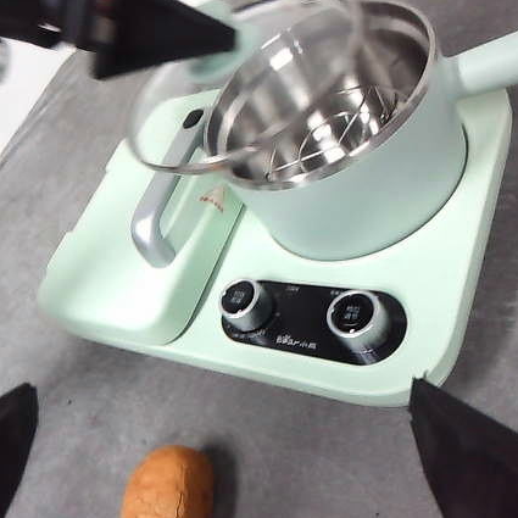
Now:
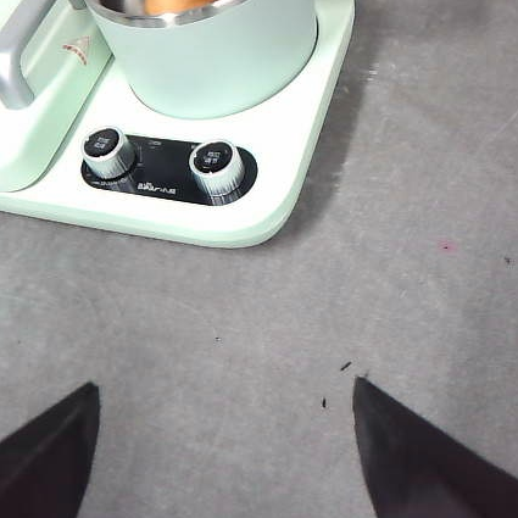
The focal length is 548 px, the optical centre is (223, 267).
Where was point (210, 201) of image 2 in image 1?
[354, 359]
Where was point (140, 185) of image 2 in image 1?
[279, 339]
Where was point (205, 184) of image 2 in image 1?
[346, 342]
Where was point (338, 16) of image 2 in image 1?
[490, 125]
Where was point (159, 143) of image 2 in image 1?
[296, 288]
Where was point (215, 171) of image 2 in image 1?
[356, 329]
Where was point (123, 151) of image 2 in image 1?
[260, 304]
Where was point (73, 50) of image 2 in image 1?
[209, 201]
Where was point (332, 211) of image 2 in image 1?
[508, 353]
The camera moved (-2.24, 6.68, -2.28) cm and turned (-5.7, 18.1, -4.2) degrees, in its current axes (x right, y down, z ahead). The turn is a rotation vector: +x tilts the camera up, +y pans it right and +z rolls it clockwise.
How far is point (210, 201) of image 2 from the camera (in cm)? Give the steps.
Same point in image 1: (354, 359)
Lens distortion: small
With the camera's turn undone = (354, 359) rotated by (5.7, -18.1, 4.2) degrees = (173, 305)
Shift in y = 305 - 201 = 104 px
Pixels from centre = 305 - 267 = 38 px
Depth = (focal length * move down - pixels from centre * move ahead) / shift = (548 * 6.68 - 38 * (-2.28)) / 104 = (3660.64 - (-86.64)) / 104 = 3747.28 / 104 = 36.0 cm
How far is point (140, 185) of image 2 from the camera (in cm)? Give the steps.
Same point in image 1: (279, 339)
Lens distortion: small
With the camera's turn undone = (279, 339) rotated by (5.7, -18.1, 4.2) degrees = (101, 282)
Shift in y = 282 - 185 = 97 px
Pixels from centre = 282 - 267 = 15 px
Depth = (focal length * move down - pixels from centre * move ahead) / shift = (548 * 6.68 - 15 * (-2.28)) / 97 = (3660.64 - (-34.2)) / 97 = 3694.84 / 97 = 38.1 cm
